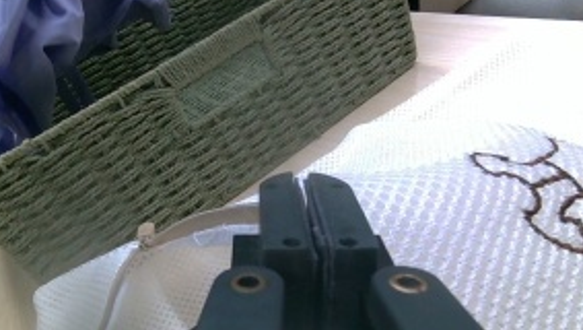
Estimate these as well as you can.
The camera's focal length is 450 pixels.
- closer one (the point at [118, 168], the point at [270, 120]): The point at [118, 168]
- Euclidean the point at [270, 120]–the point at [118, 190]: 13.0 cm
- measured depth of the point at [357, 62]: 39.3 cm
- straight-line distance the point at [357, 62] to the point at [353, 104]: 3.5 cm
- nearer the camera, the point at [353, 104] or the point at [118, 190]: The point at [118, 190]
